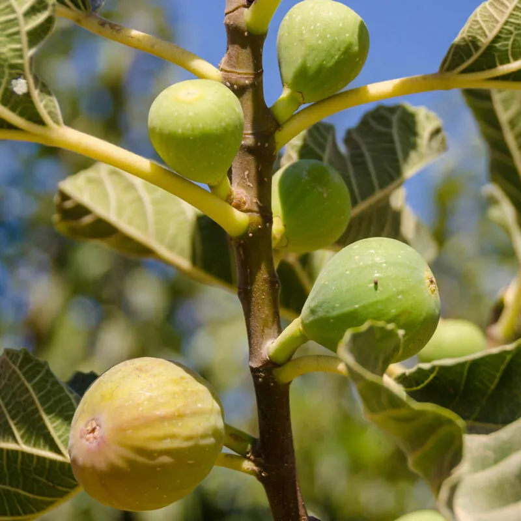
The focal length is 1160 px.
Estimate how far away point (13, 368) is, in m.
0.40
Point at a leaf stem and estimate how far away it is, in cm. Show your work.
Pixel: (142, 172)
Endpoints: (0, 107), (248, 223)
Span in the image = √((248 - 0)² + (223 - 107)²) = 274 px
Physical span ≈ 8.2 cm
Distance = focal length × physical span / span in the image = 1160 × 8.2 / 274 = 34.7 cm
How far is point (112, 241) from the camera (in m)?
0.50
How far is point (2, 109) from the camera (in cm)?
36.9
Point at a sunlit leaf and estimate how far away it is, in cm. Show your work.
Pixel: (399, 409)
Endpoints: (350, 330), (449, 475)
Span in the image = √((449 - 350)² + (475 - 330)²) = 176 px
Physical span ≈ 4.6 cm
Distance = focal length × physical span / span in the image = 1160 × 4.6 / 176 = 30.3 cm
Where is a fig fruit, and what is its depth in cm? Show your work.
Pixel: (146, 434)
Endpoints: (83, 488), (207, 382)
Span in the image = √((207 - 83)² + (488 - 382)²) = 163 px
Physical span ≈ 4.6 cm
Distance = focal length × physical span / span in the image = 1160 × 4.6 / 163 = 32.7 cm
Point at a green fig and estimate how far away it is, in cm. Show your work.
Pixel: (367, 298)
Endpoints: (271, 345), (432, 276)
Span in the image = √((432 - 271)² + (345 - 276)²) = 175 px
Physical span ≈ 4.9 cm
Distance = focal length × physical span / span in the image = 1160 × 4.9 / 175 = 32.5 cm
